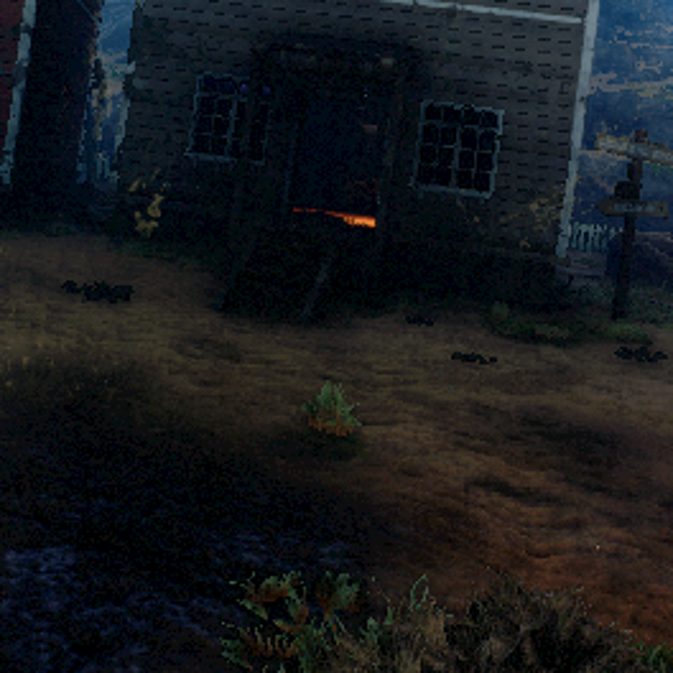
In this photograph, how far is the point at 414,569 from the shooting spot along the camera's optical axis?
4.67 meters

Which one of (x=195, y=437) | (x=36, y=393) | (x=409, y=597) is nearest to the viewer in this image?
(x=409, y=597)

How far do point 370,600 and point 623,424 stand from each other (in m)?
4.43

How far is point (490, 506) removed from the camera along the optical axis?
5610 mm

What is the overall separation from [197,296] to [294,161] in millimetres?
3558

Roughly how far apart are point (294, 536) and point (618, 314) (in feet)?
32.7

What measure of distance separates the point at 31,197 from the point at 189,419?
12578 millimetres

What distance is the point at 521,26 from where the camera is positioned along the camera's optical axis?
42.1ft

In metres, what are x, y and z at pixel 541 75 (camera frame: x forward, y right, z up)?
(12.94, 3.48, 4.40)

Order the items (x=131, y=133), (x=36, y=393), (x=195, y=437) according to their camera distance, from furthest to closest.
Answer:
(x=131, y=133) > (x=36, y=393) > (x=195, y=437)

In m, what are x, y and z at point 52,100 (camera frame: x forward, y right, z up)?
(16.96, -5.86, 4.97)

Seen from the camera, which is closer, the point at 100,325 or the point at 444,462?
the point at 444,462

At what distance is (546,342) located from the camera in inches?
449

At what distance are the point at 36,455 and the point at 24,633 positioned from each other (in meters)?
2.03

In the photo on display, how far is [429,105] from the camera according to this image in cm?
1356

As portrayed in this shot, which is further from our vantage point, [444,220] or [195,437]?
[444,220]

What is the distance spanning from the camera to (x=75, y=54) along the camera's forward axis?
1875cm

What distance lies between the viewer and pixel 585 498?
5.96 m

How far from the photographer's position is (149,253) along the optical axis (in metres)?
13.1

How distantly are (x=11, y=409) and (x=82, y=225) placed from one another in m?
9.98

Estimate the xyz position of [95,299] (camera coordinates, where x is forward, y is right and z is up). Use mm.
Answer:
(10552, -2924, 550)

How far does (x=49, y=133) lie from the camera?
17557mm

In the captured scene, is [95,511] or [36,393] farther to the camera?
[36,393]
